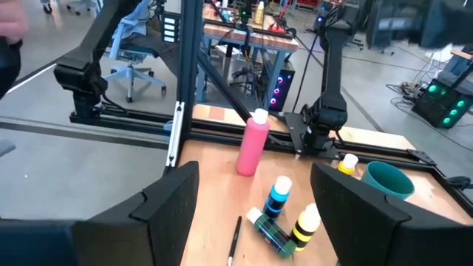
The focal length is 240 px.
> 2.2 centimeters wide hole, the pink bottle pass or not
no
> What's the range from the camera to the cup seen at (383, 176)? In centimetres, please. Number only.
48.6
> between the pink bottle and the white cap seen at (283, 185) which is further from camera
pink bottle
